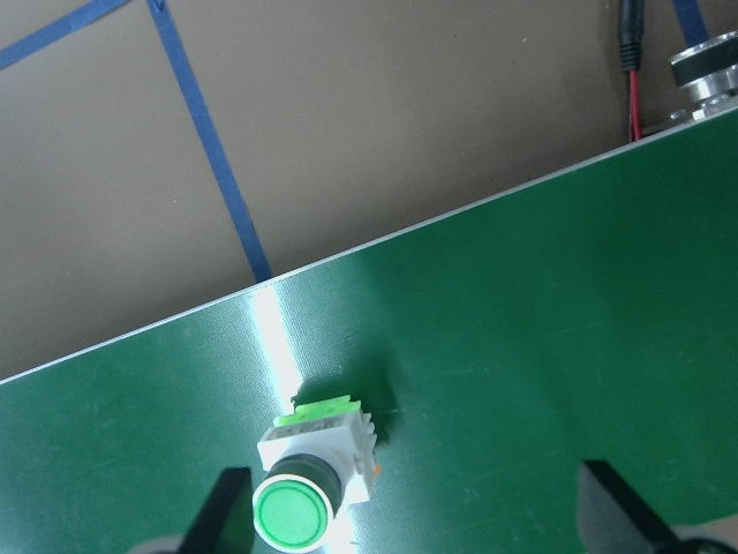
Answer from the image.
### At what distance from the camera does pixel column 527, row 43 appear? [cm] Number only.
25.8

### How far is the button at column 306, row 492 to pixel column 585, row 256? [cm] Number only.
13.3

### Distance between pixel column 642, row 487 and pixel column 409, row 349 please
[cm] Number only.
10.6

